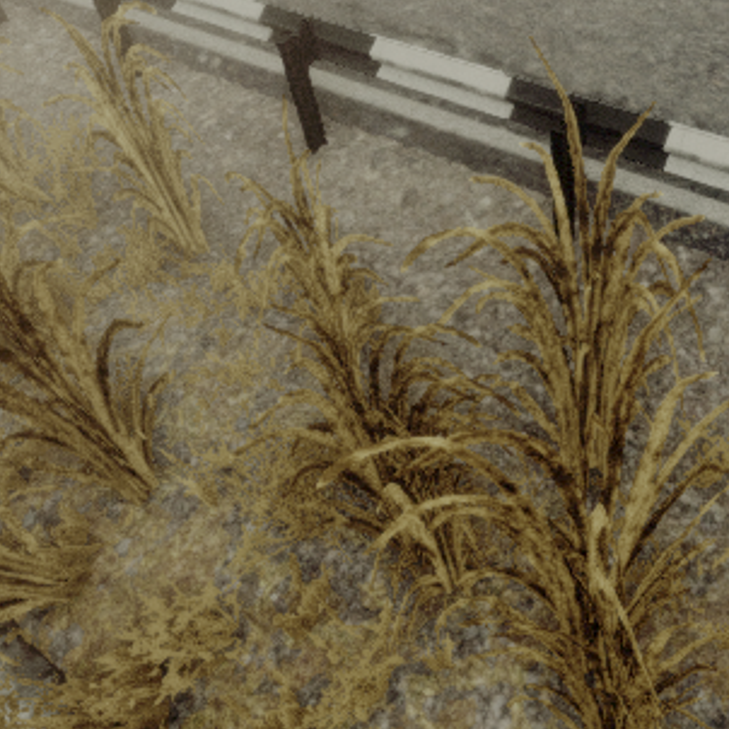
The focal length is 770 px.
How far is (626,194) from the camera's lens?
14.5ft

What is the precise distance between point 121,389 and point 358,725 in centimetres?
188

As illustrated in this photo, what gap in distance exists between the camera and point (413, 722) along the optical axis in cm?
322

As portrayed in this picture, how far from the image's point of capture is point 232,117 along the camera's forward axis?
5.91 m

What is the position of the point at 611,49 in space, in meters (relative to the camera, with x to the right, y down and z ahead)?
(1.83, -2.36, 5.26)

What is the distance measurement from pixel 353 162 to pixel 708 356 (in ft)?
9.01

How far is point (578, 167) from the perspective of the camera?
2.30 meters

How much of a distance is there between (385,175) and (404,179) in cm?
15

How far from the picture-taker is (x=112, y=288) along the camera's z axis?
195 inches

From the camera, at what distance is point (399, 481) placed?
9.86ft

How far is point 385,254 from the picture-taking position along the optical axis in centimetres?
473

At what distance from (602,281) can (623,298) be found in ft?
0.41

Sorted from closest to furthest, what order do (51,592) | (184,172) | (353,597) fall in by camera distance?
(353,597) → (51,592) → (184,172)

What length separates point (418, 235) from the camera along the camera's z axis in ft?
15.7

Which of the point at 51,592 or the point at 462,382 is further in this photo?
the point at 51,592

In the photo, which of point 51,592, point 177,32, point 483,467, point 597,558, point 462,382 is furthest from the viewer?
point 177,32

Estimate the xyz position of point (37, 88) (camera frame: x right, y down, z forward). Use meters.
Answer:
(-2.65, -2.34, 6.70)

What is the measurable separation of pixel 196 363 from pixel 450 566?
191 centimetres

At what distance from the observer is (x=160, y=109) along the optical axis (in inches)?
161

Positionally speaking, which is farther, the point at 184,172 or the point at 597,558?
the point at 184,172

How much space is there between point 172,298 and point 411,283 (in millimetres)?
1407

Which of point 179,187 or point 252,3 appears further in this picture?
point 252,3

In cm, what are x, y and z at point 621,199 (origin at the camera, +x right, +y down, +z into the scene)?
(156, -101, 444)
